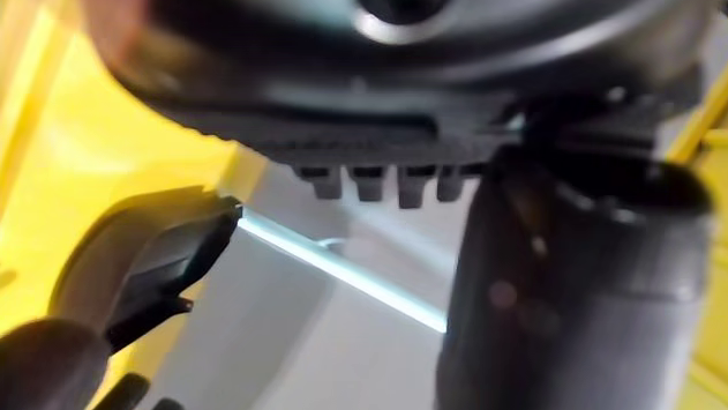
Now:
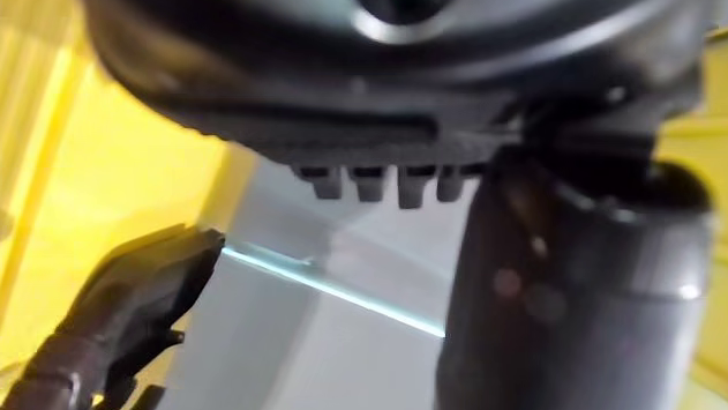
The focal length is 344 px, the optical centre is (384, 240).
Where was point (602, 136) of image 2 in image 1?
on the gripper
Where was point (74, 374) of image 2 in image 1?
hidden
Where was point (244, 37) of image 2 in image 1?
on the gripper
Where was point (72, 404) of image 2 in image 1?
hidden
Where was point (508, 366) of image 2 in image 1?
on the gripper
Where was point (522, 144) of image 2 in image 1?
on the gripper
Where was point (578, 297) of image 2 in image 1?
on the gripper
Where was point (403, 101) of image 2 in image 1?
on the gripper
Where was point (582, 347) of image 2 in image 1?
on the gripper
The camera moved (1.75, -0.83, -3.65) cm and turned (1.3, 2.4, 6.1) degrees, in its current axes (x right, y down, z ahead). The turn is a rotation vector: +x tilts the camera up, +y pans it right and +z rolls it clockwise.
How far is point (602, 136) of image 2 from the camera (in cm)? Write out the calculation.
Same point in image 1: it moves with the camera, so can't triangulate
Depth by eye: about 5.3 cm
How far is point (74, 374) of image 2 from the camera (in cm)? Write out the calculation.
Same point in image 1: hidden, so can't triangulate
Depth by eye: about 19.3 cm
